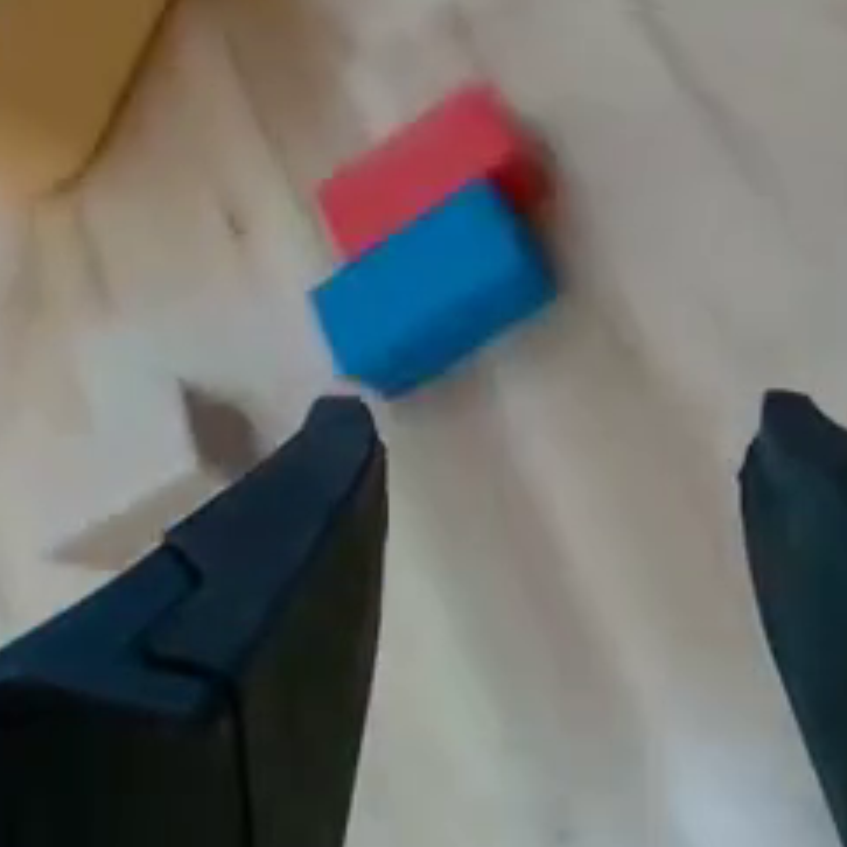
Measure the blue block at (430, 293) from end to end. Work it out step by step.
Real span ≈ 6.2 cm
Endpoints: (337, 356), (526, 230)
Span in the image = √((526 − 337)² + (356 − 230)²) = 227 px
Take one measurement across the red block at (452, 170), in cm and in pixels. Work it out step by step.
Real span ≈ 6.2 cm
Endpoints: (330, 232), (524, 135)
Span in the image = √((524 − 330)² + (232 − 135)²) = 217 px
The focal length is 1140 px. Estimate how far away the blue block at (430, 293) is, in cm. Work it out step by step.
Depth = focal length × real span ÷ span in the image = 1140 × 6.2 ÷ 227 = 31.1 cm
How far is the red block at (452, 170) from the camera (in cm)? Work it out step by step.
Depth = focal length × real span ÷ span in the image = 1140 × 6.2 ÷ 217 = 32.6 cm
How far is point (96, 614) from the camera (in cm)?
6.5
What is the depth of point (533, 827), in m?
0.274
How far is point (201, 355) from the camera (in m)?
0.366
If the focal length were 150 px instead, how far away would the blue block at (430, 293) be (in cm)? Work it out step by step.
Depth = focal length × real span ÷ span in the image = 150 × 6.2 ÷ 227 = 4.1 cm
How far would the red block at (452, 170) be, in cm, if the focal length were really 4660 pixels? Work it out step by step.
Depth = focal length × real span ÷ span in the image = 4660 × 6.2 ÷ 217 = 133.1 cm
